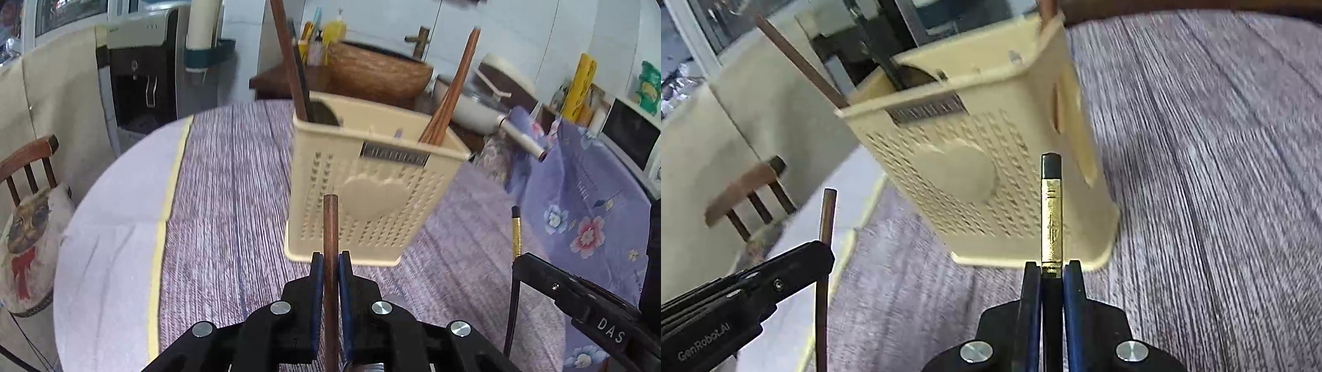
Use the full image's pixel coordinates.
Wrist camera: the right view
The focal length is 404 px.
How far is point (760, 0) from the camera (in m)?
0.811
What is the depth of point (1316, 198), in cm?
23.6
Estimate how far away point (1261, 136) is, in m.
0.298
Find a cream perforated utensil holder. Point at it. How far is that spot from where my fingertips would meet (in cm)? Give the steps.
Where the fingertips would meet: at (1055, 282), depth: about 12.9 cm
Cream perforated utensil holder: at (978, 169), depth: about 22.2 cm
Forward = object depth - fingertip depth = 22.2 - 12.9 = 9.3 cm
Right of the fingertips: about -4.1 cm
Down from the fingertips: about -3.8 cm
Distance = sqrt(forward^2 + right^2 + down^2) = sqrt(9.3^2 + (-4.1)^2 + (-3.8)^2) = 10.9 cm
